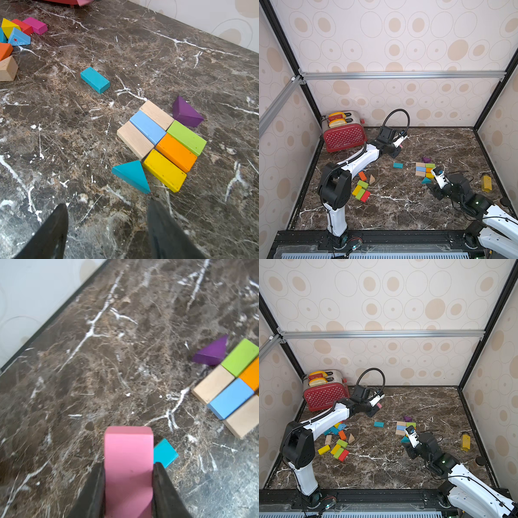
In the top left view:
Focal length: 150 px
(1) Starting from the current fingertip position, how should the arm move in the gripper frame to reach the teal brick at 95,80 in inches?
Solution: 1.2 inches left, 1.0 inches up and 9.8 inches forward.
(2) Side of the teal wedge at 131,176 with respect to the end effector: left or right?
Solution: Right.
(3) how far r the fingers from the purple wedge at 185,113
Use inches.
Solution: 8.7 inches.
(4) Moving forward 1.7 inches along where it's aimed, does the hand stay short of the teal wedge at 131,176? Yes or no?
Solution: Yes.
